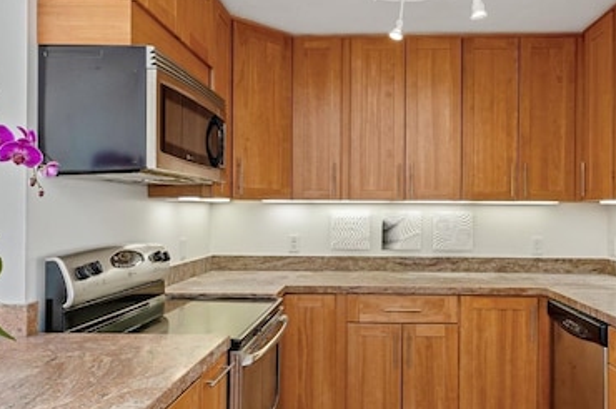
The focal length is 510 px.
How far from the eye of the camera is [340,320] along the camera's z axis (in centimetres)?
282

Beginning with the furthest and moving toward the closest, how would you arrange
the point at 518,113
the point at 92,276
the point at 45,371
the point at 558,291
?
the point at 518,113, the point at 558,291, the point at 92,276, the point at 45,371

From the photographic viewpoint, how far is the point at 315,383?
9.27ft

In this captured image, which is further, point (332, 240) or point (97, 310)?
point (332, 240)

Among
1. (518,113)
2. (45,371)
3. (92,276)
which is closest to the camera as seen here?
(45,371)

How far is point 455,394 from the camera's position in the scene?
272 cm

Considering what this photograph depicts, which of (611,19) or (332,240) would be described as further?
(332,240)

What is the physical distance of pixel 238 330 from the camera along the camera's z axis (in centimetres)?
185

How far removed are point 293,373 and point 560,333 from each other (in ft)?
4.65

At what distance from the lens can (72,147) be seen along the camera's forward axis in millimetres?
1762

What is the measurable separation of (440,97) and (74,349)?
7.83 feet

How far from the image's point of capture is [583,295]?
2.36m

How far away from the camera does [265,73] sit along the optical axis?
3122 millimetres

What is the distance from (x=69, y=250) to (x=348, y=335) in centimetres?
150

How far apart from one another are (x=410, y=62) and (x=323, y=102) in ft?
1.91

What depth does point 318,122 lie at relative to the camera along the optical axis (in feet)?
10.4

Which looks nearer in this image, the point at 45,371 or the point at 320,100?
the point at 45,371

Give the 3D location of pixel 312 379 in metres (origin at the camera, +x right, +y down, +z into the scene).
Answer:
(0.03, 0.97, 2.83)

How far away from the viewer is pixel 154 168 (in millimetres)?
1743

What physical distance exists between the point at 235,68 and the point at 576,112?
2038mm

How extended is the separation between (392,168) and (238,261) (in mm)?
1197

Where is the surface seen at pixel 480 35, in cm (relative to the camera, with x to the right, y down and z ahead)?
(105, -102, 302)

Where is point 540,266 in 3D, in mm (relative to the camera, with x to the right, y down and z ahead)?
(1525, 409, 3214)
